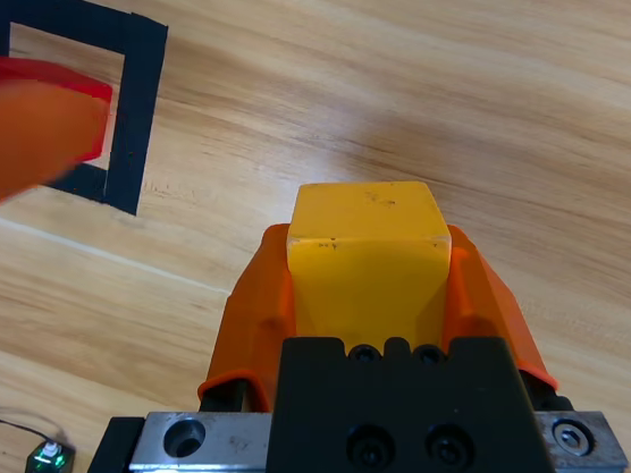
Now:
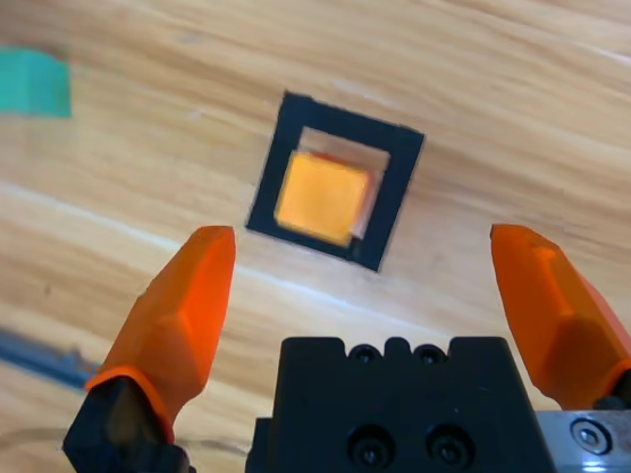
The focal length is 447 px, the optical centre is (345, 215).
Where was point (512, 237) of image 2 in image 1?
moved
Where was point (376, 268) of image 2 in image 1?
[133, 210]
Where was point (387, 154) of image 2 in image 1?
[121, 57]
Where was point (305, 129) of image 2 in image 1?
[13, 27]
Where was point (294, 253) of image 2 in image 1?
[30, 191]
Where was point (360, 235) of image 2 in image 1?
[104, 167]
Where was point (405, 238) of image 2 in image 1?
[160, 170]
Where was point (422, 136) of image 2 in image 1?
[165, 30]
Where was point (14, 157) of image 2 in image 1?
out of view
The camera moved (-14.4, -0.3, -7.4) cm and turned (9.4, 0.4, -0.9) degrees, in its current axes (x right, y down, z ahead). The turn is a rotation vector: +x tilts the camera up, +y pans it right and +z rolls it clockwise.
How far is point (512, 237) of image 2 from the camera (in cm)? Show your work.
In image 1: it moved, so can't triangulate
Depth ≈ 13.5 cm
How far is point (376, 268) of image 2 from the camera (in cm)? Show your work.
In image 1: (133, 210)
Lens distortion: small
With the camera's turn undone = (133, 210) rotated by (-9.4, -0.4, 0.9) degrees = (126, 281)
Parallax in x = 126 - 376 = -250 px
Pixels from centre = 126 - 345 = -219 px
Depth = (focal length × move right - pixels from centre × move ahead) / parallax = (447 × (-14.4) - (-219) × (-7.4)) / (-250) = (-6436.8 - 1620.6) / (-250) = -8057.4 / (-250) = 32.2 cm
